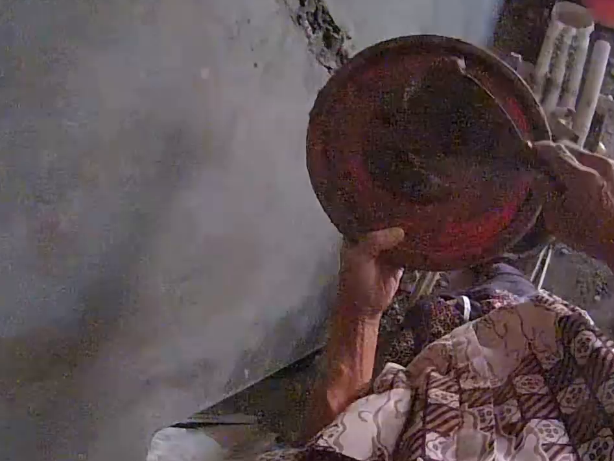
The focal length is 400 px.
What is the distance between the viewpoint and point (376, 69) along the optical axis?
469 mm

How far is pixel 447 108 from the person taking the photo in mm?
449

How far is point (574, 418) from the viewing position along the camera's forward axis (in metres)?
0.21

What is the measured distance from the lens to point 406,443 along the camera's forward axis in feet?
0.83

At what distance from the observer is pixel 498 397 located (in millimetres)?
271

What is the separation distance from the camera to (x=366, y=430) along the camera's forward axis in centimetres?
29.1

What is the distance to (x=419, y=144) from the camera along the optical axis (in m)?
0.45

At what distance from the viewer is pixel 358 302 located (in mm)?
455

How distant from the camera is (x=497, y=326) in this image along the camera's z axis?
387mm
